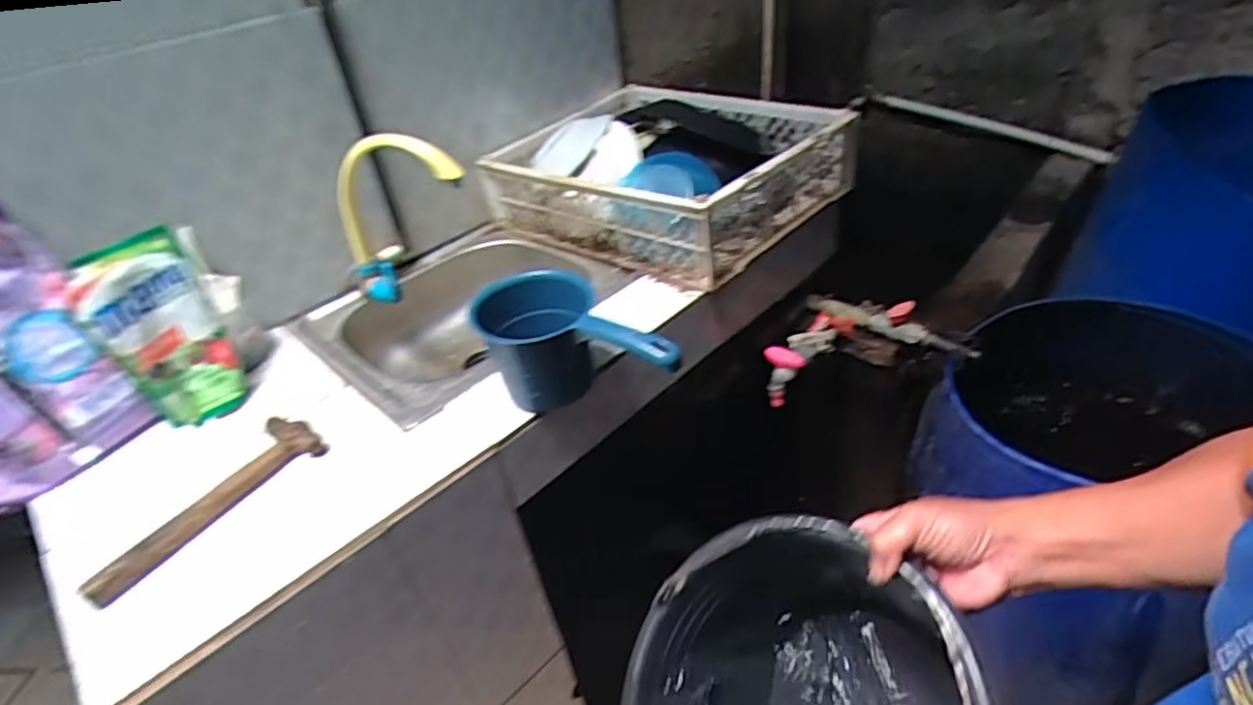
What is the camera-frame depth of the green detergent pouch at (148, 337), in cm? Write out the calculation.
Edges: (118, 243), (196, 425)
Physical size across the line of sight ≈ 23.9 cm
Size in pixels = √((196 - 118)² + (425 - 243)²) = 198 px
Focal length ≈ 660 px
Depth = focal length · physical size / size in pixels = 660 · 23.9 / 198 = 79.7 cm
